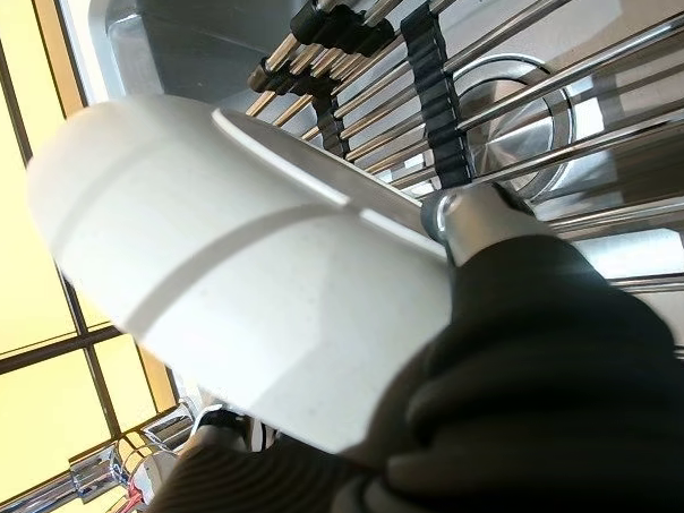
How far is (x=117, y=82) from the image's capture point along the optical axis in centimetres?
33.5

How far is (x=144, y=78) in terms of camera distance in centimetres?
34.3

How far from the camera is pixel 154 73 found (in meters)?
0.35

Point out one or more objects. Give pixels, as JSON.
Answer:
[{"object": "round drain", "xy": [523, 139]}, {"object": "white plate", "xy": [236, 283]}]

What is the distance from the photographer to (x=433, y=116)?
0.590 feet
